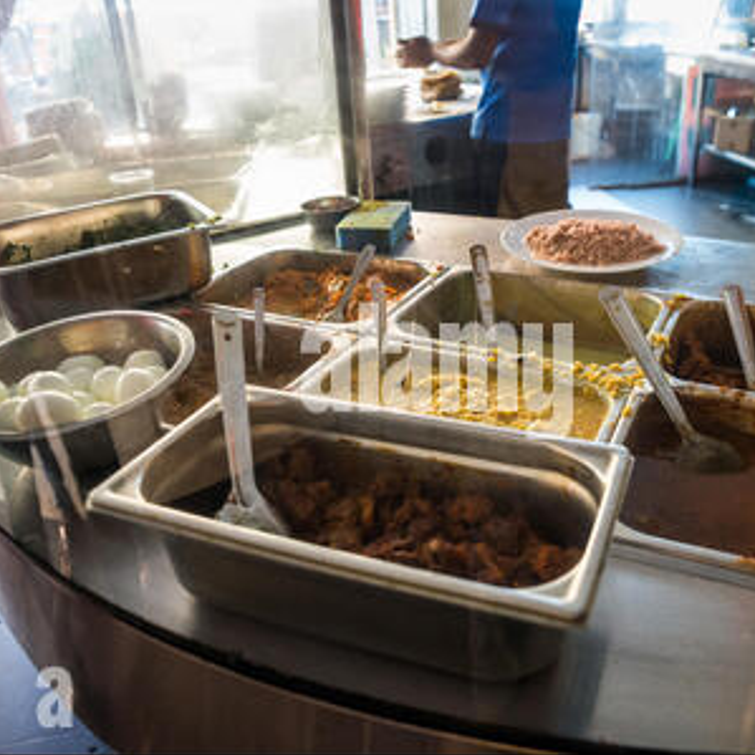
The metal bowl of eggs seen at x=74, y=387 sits 77.1 centimeters from the camera.
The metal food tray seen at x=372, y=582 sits 52.5 centimeters from the camera.
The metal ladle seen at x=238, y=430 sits 63.9 centimeters from the camera.
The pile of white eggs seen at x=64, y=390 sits 75.9 centimeters from the camera.
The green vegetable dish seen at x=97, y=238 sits 106.5 centimeters from the camera.
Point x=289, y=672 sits 57.7 centimeters from the camera.
